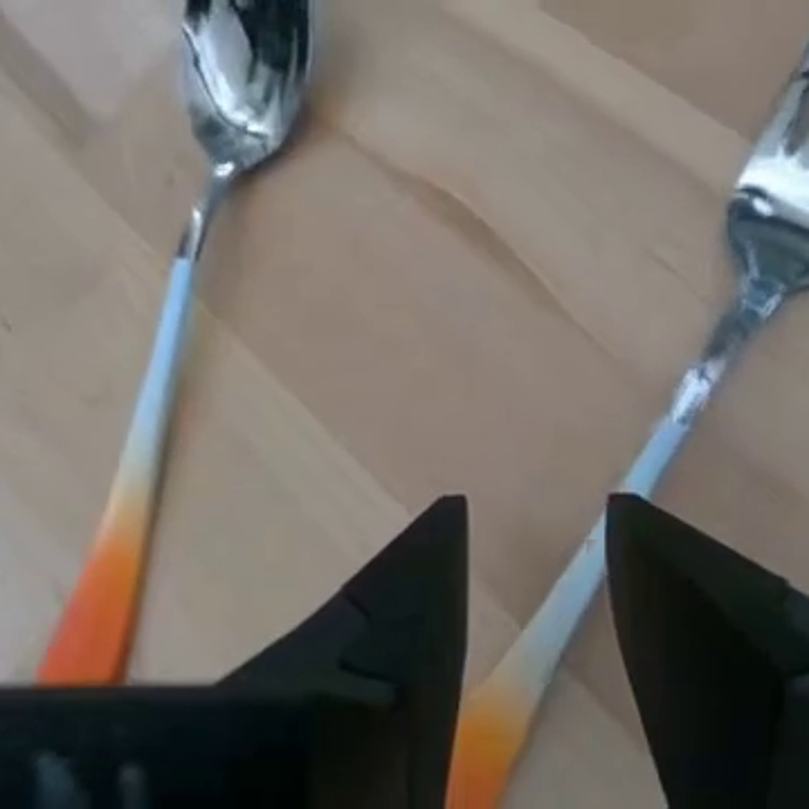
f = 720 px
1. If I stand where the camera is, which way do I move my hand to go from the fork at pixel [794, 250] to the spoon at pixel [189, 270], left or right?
Left.
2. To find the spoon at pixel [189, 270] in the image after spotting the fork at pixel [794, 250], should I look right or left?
Left.
